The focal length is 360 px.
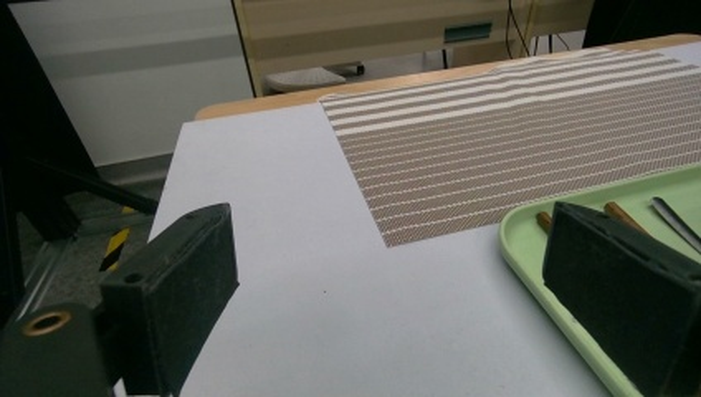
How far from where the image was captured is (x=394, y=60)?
2238 mm

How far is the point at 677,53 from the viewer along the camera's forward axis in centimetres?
46.2

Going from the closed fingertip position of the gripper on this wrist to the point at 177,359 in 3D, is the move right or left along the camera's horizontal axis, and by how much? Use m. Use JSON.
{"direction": "left", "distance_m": 0.043}

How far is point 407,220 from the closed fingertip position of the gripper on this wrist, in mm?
132

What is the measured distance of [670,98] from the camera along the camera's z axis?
0.364m

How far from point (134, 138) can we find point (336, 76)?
3.233 ft

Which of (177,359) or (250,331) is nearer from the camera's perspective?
(177,359)

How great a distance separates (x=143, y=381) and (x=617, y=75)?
52.9 centimetres

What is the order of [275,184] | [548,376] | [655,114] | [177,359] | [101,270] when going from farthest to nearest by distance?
[101,270] > [655,114] > [275,184] > [548,376] > [177,359]

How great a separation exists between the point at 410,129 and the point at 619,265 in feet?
0.928

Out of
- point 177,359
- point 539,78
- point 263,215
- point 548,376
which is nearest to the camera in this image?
point 177,359

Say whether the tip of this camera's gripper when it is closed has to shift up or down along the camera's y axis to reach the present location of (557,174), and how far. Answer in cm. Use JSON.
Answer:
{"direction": "up", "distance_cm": 2.6}

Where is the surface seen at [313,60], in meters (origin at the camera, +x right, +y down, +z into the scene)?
(-0.149, -0.535, 1.388)

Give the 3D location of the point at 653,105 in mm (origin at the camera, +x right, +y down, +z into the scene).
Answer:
(299, -92, 352)

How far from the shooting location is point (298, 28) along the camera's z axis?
4.255 ft

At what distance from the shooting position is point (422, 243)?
0.224m

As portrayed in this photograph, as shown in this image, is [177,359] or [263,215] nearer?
[177,359]

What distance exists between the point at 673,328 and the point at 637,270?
11mm

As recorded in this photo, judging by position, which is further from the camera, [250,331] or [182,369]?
[250,331]

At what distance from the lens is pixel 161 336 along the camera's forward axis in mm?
63

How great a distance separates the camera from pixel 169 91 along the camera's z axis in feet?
4.185

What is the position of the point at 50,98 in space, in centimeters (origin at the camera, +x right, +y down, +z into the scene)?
(-84.1, -27.9, 99.2)

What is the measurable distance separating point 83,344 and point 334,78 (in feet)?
6.240

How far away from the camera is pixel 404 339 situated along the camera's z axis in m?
0.174

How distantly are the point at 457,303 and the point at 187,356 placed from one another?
14.9cm

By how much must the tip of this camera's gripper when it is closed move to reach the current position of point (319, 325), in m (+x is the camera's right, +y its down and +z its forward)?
(-0.026, 0.057, 0.070)

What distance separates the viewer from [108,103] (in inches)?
48.99
